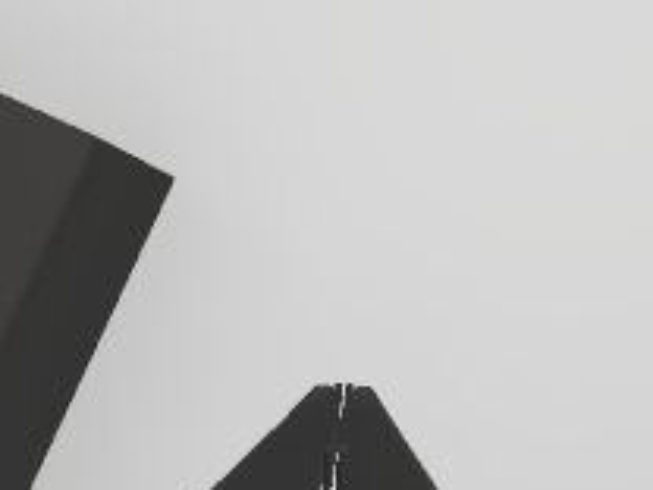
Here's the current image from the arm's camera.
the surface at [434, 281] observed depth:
15.9 cm
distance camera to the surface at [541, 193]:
15.9 cm
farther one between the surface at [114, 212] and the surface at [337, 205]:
the surface at [337, 205]
